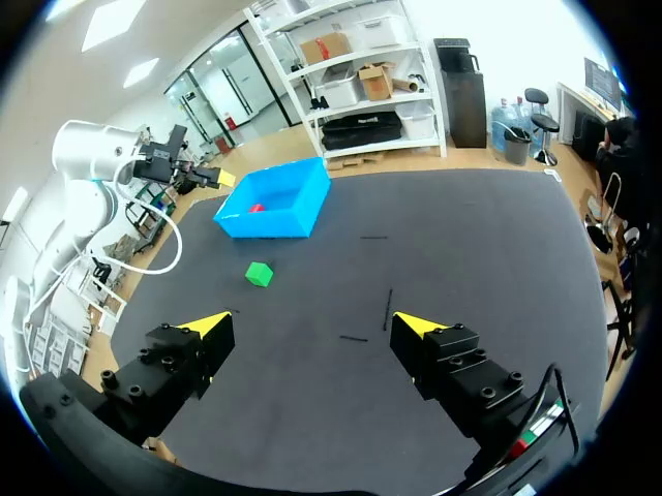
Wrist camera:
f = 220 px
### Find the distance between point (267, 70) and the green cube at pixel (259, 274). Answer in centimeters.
389

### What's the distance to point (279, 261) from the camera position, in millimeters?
393

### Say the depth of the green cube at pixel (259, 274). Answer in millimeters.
351

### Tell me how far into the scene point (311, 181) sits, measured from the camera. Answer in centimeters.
40

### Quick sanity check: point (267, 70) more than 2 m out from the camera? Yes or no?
Yes.

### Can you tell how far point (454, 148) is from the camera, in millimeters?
1545

